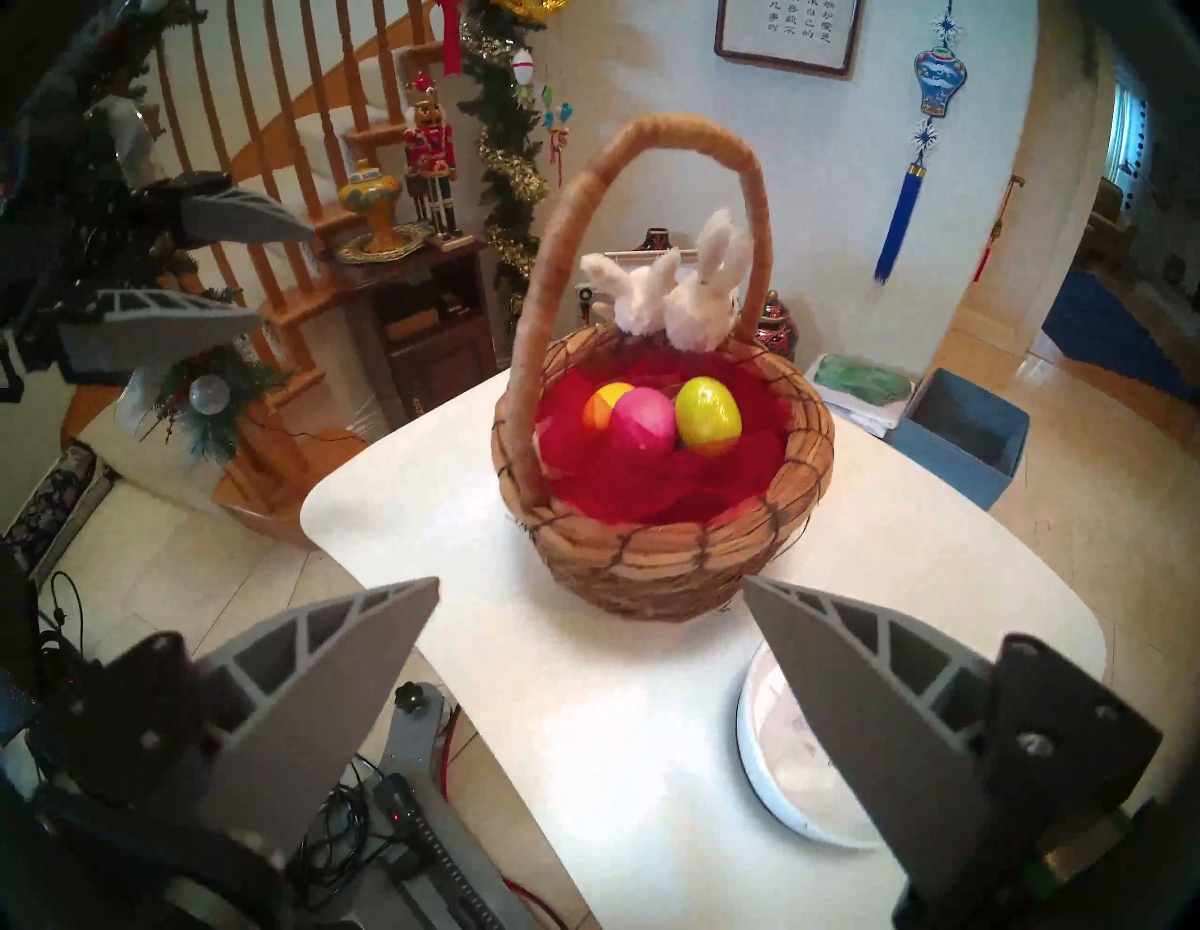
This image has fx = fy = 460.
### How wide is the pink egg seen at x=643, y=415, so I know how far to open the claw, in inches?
around 1.5 inches

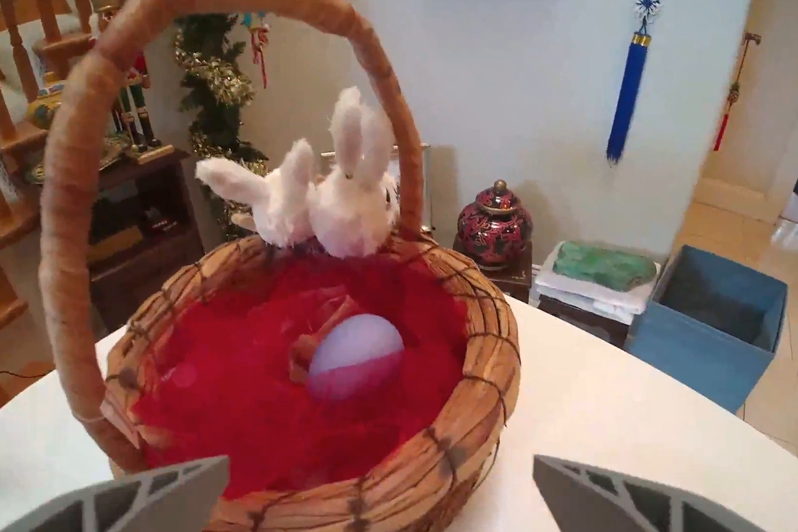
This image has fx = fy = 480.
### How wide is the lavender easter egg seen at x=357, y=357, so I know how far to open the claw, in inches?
around 1.4 inches

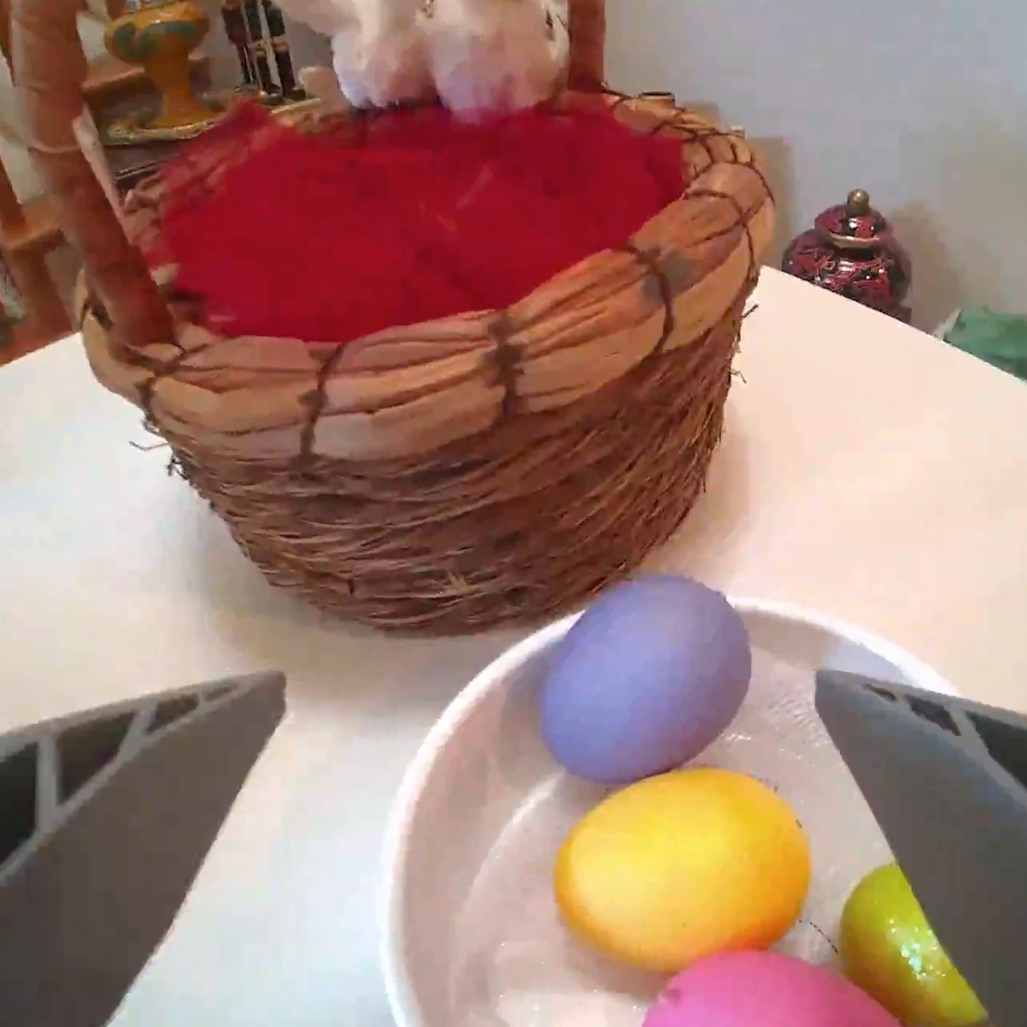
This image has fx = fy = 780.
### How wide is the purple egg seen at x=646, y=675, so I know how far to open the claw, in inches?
around 2.1 inches

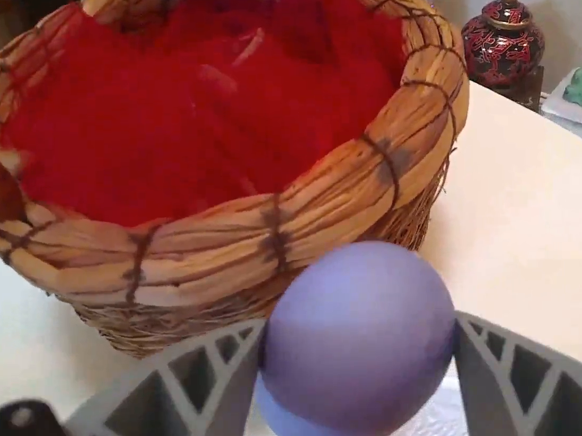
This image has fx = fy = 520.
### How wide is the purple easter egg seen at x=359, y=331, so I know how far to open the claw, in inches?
around 1.6 inches

